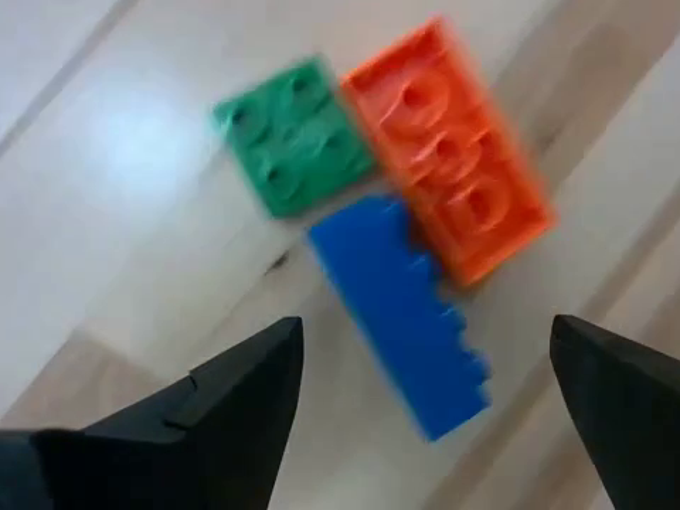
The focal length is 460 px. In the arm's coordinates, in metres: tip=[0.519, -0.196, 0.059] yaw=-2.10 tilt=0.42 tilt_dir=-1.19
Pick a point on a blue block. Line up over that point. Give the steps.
Blue block: at (384, 275)
Spot straight below the gripper: (416, 334)
Offset right in the picture: about -0.009 m
Offset up in the picture: about 0.015 m
Picture right, in the arm's axes = (cos(yaw), sin(yaw)) = (cos(-2.10), sin(-2.10)) = (-0.505, -0.863)
Picture up, in the arm's axes = (-sin(yaw), cos(yaw)) = (0.863, -0.505)
Move = offset right * picture right + offset up * picture up = -0.009 * (-0.505, -0.863) + 0.015 * (0.863, -0.505) = (0.017, 0.000) m
Goal = tip + move = (0.519, -0.196) + (0.017, 0.000) = (0.536, -0.196) m
Length of the move = sqrt(0.017^2 + 0.000^2) = 0.017 m
Lined up to begin with (within 0.02 m)? 0.017 < 0.02, so yes
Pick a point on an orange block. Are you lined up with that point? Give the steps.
Orange block: at (456, 169)
Spot straight below the gripper: (416, 334)
Offset right in the picture: about 0.013 m
Offset up in the picture: about 0.043 m
Picture right, in the arm's axes = (cos(yaw), sin(yaw)) = (cos(-2.10), sin(-2.10)) = (-0.505, -0.863)
Picture up, in the arm's axes = (-sin(yaw), cos(yaw)) = (0.863, -0.505)
Move = offset right * picture right + offset up * picture up = 0.013 * (-0.505, -0.863) + 0.043 * (0.863, -0.505) = (0.031, -0.033) m
Goal = tip + move = (0.519, -0.196) + (0.031, -0.033) = (0.550, -0.229) m
Length of the move = sqrt(0.031^2 + (-0.033)^2) = 0.045 m
Lined up (within 0.02 m)? 0.045 >= 0.02, so no
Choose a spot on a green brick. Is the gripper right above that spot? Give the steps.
Green brick: at (292, 136)
Spot straight below the gripper: (416, 334)
Offset right in the picture: about -0.030 m
Offset up in the picture: about 0.050 m
Picture right, in the arm's axes = (cos(yaw), sin(yaw)) = (cos(-2.10), sin(-2.10)) = (-0.505, -0.863)
Picture up, in the arm's axes = (-sin(yaw), cos(yaw)) = (0.863, -0.505)
Move = offset right * picture right + offset up * picture up = -0.030 * (-0.505, -0.863) + 0.050 * (0.863, -0.505) = (0.058, 0.001) m
Goal = tip + move = (0.519, -0.196) + (0.058, 0.001) = (0.577, -0.195) m
Length of the move = sqrt(0.058^2 + 0.001^2) = 0.058 m
Lined up (within 0.02 m)? 0.058 >= 0.02, so no
